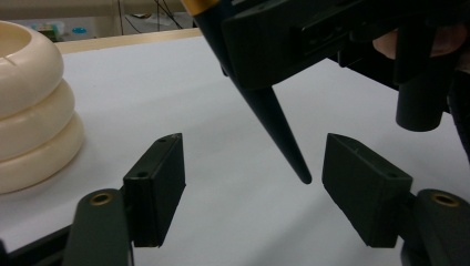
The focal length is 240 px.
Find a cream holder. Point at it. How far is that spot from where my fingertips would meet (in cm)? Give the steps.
Where the fingertips would meet: at (255, 148), depth ~ 11.4 cm
Cream holder: at (41, 125), depth ~ 16.8 cm
Ahead = object depth - fingertip depth = 16.8 - 11.4 = 5.4 cm
Right of the fingertips ~ -14.5 cm
Down from the fingertips ~ -1.3 cm
Total distance = sqrt(ahead**2 + right**2 + down**2) = sqrt(5.4**2 + (-14.5)**2 + (-1.3)**2) = 15.5 cm
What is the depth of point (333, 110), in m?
0.362
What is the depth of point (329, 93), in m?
0.400
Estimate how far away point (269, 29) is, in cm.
6.8
